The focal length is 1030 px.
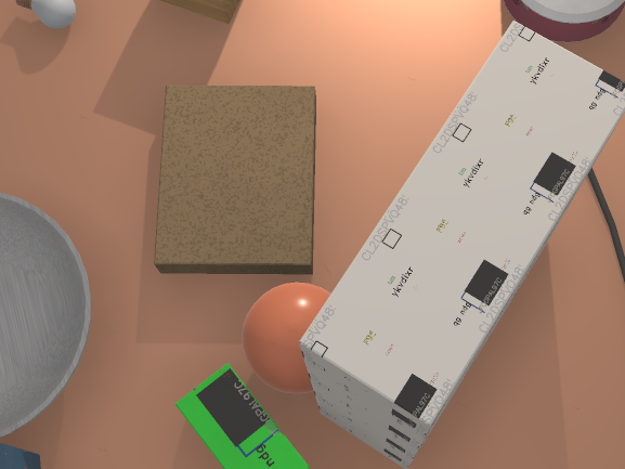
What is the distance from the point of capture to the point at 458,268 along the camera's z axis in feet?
1.350

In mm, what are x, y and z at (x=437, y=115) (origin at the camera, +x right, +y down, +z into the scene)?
(82, -78, 672)

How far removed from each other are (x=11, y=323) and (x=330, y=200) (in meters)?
0.213

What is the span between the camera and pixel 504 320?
63.0 centimetres

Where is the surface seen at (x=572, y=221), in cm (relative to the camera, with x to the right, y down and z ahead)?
(16.5, -0.8, 64.6)

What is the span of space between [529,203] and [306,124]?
0.839 feet

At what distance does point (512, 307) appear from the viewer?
2.073 ft

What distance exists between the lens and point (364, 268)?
413 millimetres

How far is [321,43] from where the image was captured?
69.2 cm

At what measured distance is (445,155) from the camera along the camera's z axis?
16.78 inches

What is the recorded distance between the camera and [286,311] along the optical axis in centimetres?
57.3

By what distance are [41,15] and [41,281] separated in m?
0.178

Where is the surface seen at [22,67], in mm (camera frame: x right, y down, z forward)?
(-194, -112, 697)

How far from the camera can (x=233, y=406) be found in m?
0.578

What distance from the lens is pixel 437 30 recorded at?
2.266 feet

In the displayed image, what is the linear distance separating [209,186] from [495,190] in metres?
0.260
